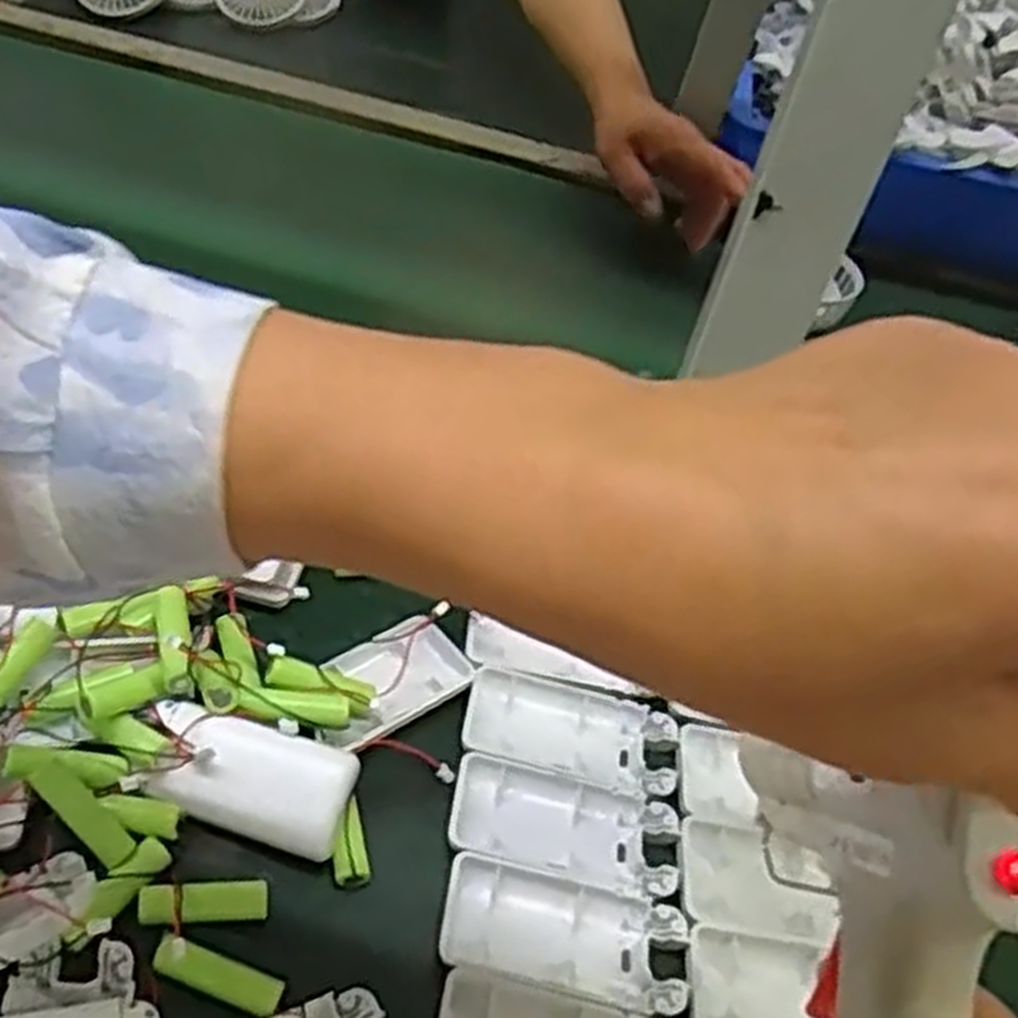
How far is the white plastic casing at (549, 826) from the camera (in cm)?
45.6
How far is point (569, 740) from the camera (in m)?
0.480
